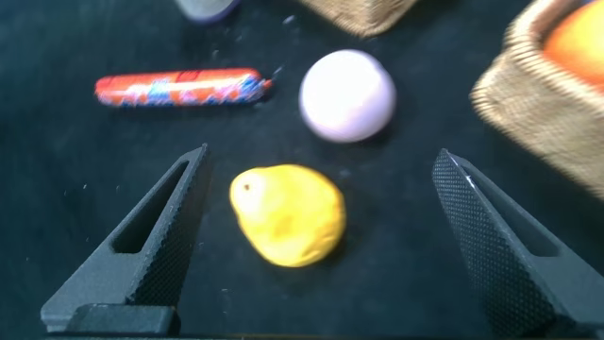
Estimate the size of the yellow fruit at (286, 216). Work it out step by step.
Physical size ≈ 6.9 cm
Opposite edges: (238, 222), (344, 209)
Size in the image = sqrt((344 - 238)^2 + (222 - 209)^2) = 107 px
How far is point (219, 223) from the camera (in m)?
0.254
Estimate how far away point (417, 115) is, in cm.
24.5
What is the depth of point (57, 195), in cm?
29.3
